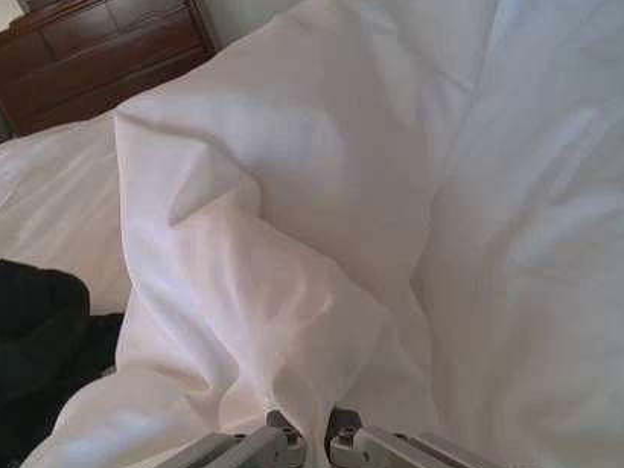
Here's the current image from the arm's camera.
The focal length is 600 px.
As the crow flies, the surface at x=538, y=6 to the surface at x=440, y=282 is 25.5 centimeters.
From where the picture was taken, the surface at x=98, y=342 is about 55.5 centimeters away.
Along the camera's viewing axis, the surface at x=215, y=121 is 30.8 centimeters out.
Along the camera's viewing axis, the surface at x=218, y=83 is 31.6 centimeters out.
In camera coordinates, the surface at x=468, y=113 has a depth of 42.4 centimeters.
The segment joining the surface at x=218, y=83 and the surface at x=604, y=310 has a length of 24.8 centimeters.
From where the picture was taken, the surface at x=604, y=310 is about 34.2 centimeters away.
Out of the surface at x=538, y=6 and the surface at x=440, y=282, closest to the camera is the surface at x=440, y=282.
